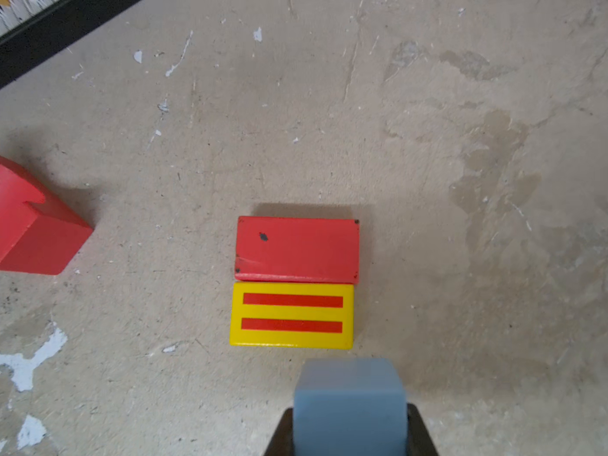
Were the photo printed and hung upside down on a wall, which of the grey-blue wooden cube at pixel (351,444) or the red flat block at pixel (297,249) would be seen nearer the ceiling? Answer in JSON. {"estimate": "the grey-blue wooden cube"}
Would the red flat block at pixel (297,249) take up more of the picture if it were relocated to the grey-blue wooden cube at pixel (351,444)'s position? Answer in JSON. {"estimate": "yes"}
Stretching a string straight from the camera to each, which of the grey-blue wooden cube at pixel (351,444) or the red flat block at pixel (297,249) needs more string? Answer in JSON. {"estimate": "the red flat block"}
